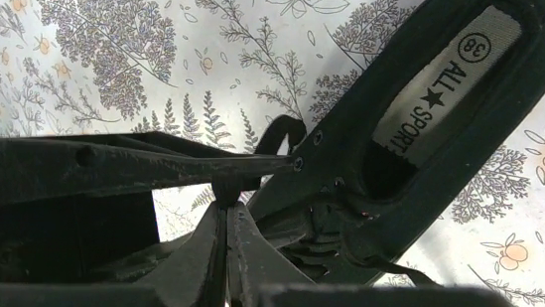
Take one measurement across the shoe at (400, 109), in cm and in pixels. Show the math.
Physical size ~ 6.6 cm
Opposite edges: (361, 75), (474, 174)
Size in pixels = sqrt((474 - 361)**2 + (174 - 75)**2) = 150 px
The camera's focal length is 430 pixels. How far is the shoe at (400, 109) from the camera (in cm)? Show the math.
Depth = focal length * physical size / size in pixels = 430 * 6.6 / 150 = 18.9 cm
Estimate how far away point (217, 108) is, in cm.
30.0
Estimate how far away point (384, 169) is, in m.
0.20
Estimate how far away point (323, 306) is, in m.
0.03
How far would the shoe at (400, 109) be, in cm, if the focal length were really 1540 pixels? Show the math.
Depth = focal length * physical size / size in pixels = 1540 * 6.6 / 150 = 67.8 cm
